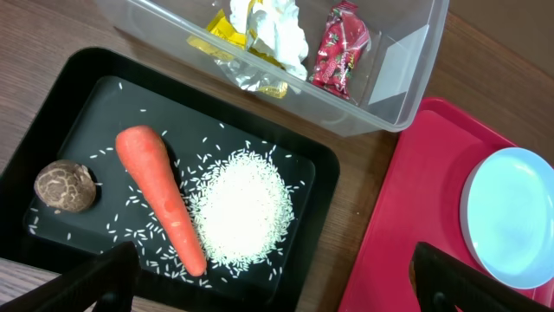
Operator: Is the pale blue bowl at 506,209 less than 89 cm away from the gripper tips or not?
Robot: Yes.
Operator: To point the jaws dead-on at the red wrapper at 344,40, how much should they move horizontally and vertically in the gripper's frame? Round it.
Robot: I'd say 8 cm right and 5 cm up.
Operator: Are my fingertips within 40 cm of the carrot at 141,150?
Robot: Yes.
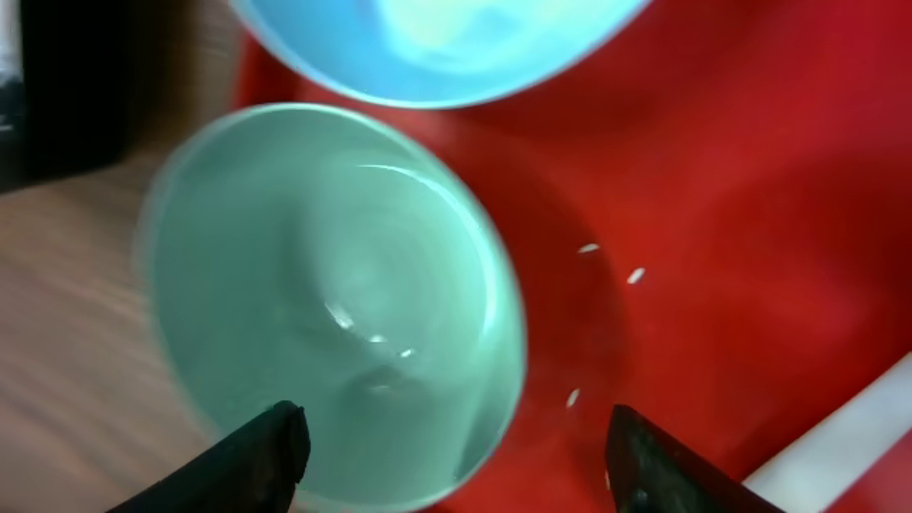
Operator: Is the pale blue bowl at 375,49 less than 8 cm away from the gripper tips or not?
Robot: No.
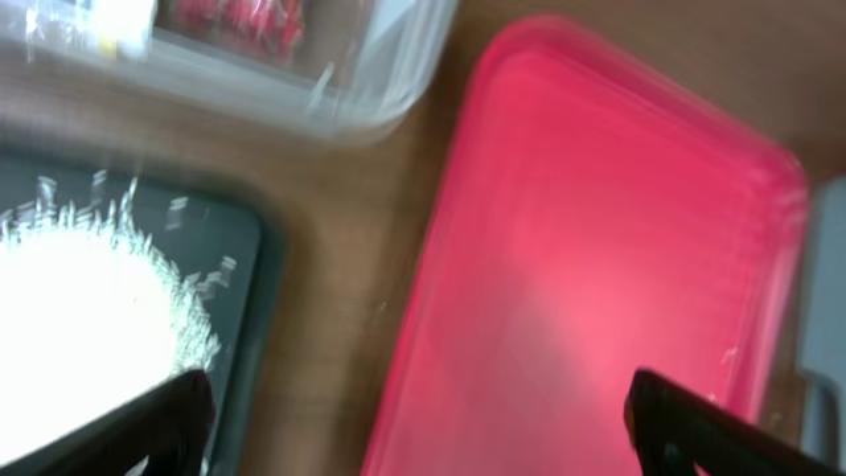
Operator: Is the red tray at 617,225 less than 40 cm away from the gripper tips or not?
Robot: Yes.
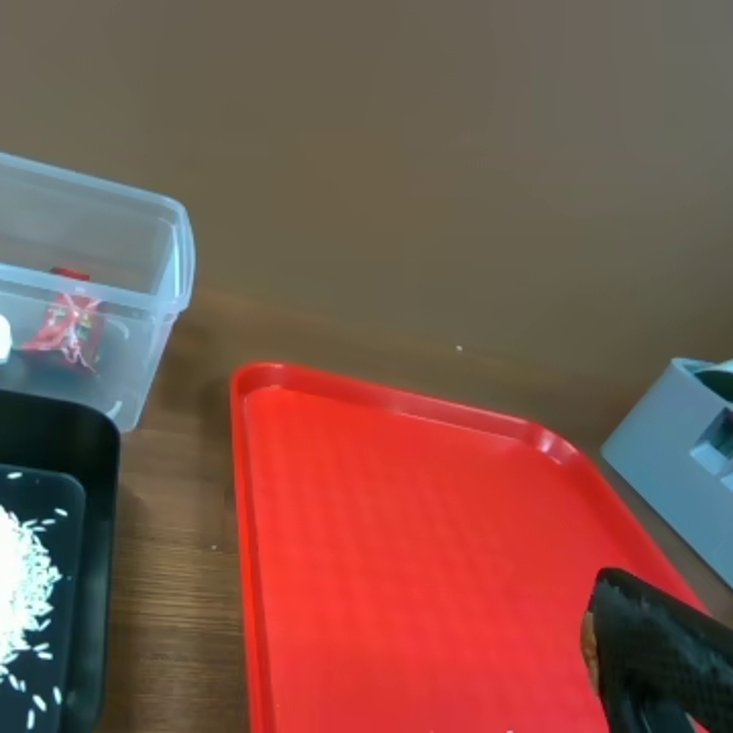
Operator: Is the red tray at 436,522 less than 20 cm away from the gripper tips or not?
Robot: No.
